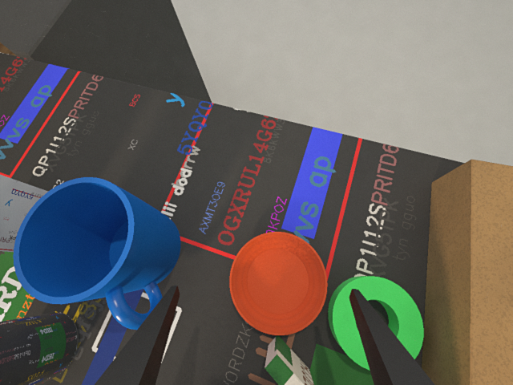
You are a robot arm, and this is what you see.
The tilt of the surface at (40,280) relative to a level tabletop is 89°.
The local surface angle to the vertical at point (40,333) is 0°.
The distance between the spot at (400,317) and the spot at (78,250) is 26.4cm.
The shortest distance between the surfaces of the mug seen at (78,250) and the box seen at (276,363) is 8.3cm.
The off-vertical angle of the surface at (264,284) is 90°.
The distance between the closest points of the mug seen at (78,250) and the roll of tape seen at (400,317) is 13.3cm.
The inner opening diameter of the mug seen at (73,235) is 7.4cm.
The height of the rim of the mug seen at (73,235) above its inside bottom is 8.5cm.
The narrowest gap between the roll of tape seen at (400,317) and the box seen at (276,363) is 3.1cm.
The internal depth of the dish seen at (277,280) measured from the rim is 1.3cm.
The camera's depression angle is 71°.
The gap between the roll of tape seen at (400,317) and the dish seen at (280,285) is 0.7cm.
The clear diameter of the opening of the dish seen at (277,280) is 7.9cm.
